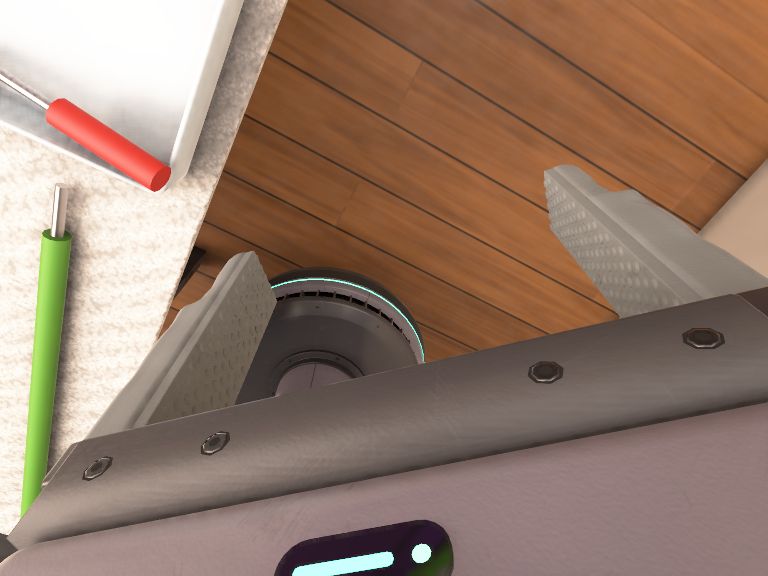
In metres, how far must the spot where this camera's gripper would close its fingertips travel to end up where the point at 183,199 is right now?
0.184

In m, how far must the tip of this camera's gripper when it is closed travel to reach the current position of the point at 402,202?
0.894

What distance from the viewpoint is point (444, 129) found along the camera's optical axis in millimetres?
986

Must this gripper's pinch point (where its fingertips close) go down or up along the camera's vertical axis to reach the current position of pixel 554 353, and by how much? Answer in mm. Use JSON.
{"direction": "down", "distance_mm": 28}

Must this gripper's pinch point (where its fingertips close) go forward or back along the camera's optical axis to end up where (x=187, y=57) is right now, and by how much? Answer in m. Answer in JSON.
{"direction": "forward", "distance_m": 0.079}

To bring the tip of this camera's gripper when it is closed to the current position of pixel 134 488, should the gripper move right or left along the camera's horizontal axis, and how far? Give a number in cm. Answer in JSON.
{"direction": "left", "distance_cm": 4.3}

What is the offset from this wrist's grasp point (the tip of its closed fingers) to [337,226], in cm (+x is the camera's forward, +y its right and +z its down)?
(90.6, -11.1, -12.1)

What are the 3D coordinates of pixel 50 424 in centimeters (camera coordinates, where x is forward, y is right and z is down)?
(39.1, -27.0, 11.0)

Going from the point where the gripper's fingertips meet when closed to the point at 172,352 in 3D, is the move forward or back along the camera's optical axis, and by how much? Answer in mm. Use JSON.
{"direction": "back", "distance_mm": 56}

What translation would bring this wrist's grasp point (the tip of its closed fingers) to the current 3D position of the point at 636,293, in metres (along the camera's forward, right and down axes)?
(-0.074, 0.051, 0.019)

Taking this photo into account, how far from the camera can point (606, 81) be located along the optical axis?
93.9 cm

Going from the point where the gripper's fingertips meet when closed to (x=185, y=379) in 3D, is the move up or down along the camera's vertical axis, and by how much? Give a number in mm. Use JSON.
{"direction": "down", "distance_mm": 41}

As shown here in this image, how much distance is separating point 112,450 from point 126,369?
331 mm

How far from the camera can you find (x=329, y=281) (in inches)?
36.50

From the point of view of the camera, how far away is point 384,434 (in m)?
0.066

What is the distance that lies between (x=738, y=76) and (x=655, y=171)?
21.5 cm

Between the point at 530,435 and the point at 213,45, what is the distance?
24.4cm

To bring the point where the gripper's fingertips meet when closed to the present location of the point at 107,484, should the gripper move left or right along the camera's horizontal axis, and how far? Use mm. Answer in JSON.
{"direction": "left", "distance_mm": 48}

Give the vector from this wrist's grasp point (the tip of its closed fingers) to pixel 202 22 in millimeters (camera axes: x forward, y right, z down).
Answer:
(71, -102, -122)

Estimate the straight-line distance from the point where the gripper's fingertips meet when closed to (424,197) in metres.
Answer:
0.893
